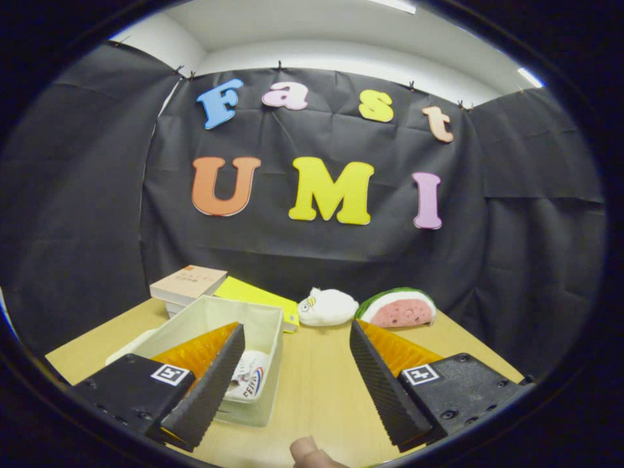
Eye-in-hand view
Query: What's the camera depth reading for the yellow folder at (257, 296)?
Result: around 627 mm
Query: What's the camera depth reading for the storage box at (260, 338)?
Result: around 398 mm
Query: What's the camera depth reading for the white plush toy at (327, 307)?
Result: around 590 mm
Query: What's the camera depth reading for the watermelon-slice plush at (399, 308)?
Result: around 578 mm
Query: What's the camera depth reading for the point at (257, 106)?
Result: around 828 mm
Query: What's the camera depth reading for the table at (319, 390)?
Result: around 298 mm
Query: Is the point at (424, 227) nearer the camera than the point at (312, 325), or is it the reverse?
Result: the point at (312, 325)
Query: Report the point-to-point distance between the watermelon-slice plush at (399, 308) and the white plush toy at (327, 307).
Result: around 231 mm
